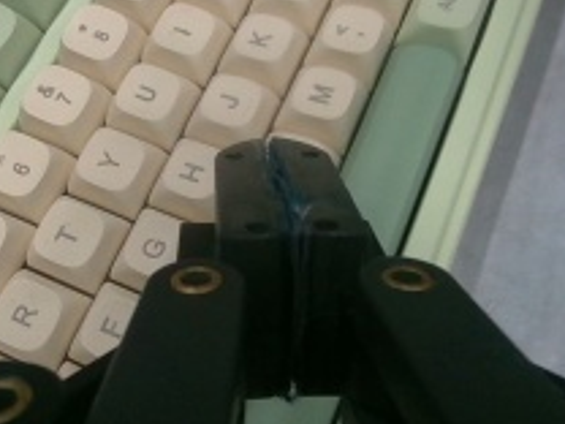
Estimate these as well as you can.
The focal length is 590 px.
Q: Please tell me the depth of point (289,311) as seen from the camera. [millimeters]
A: Around 87 mm.
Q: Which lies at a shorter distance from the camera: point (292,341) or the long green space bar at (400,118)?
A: Point (292,341).
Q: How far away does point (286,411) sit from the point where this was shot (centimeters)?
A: Around 11.1 cm.
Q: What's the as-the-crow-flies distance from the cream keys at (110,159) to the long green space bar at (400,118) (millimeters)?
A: Around 65 mm.
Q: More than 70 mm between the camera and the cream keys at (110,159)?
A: Yes.
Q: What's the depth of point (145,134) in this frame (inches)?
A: Around 5.3 in.
